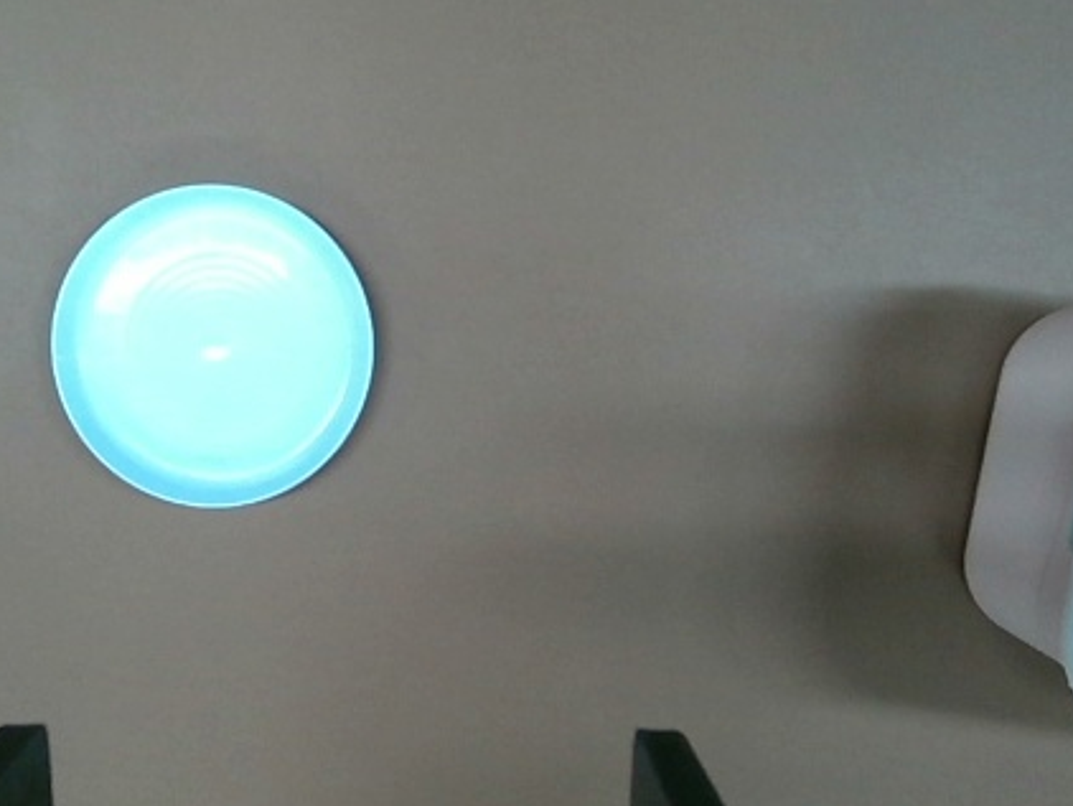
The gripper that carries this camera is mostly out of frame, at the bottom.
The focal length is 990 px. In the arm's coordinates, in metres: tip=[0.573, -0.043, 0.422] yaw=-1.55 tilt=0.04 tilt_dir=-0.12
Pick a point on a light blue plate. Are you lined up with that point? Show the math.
Light blue plate: at (209, 339)
Spot straight below the gripper: (382, 481)
Error right in the image ~ -0.100 m
Error up in the image ~ 0.086 m
Image right, in the arm's axes = (cos(yaw), sin(yaw)) = (cos(-1.55), sin(-1.55)) = (0.021, -1.000)
Image up, in the arm's axes = (-sin(yaw), cos(yaw)) = (1.000, 0.021)
Move = error right * image right + error up * image up = -0.100 * (0.021, -1.000) + 0.086 * (1.000, 0.021) = (0.084, 0.102) m
Goal = tip + move = (0.573, -0.043) + (0.084, 0.102) = (0.657, 0.059) m
Distance to move = sqrt(0.084**2 + 0.102**2) = 0.132 m
Lined up (within 0.02 m)? 0.132 >= 0.02, so no
